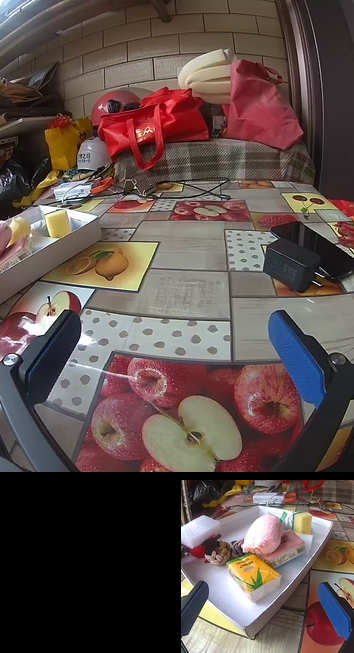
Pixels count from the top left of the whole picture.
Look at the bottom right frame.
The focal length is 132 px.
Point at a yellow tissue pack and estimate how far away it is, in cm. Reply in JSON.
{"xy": [253, 575], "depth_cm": 17.0}
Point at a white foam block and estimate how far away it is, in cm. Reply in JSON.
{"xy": [197, 531], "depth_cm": 21.6}
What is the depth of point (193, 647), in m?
0.11
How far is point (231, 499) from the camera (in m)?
0.90
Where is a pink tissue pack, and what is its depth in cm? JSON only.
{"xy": [291, 546], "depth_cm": 20.6}
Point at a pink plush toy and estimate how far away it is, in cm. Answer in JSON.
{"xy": [263, 534], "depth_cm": 18.3}
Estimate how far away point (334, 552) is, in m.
0.25
